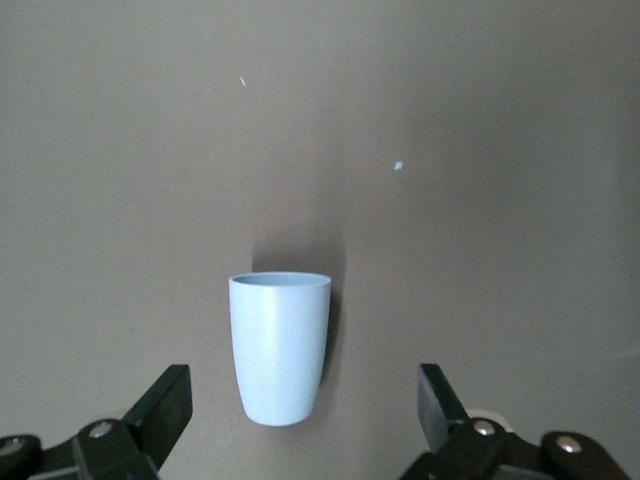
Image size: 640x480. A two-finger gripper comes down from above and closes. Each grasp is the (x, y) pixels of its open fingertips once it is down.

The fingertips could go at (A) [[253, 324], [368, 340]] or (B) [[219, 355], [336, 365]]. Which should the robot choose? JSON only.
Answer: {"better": "B", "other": "finger_hits_object"}

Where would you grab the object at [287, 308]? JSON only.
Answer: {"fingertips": [[221, 339], [337, 340]]}

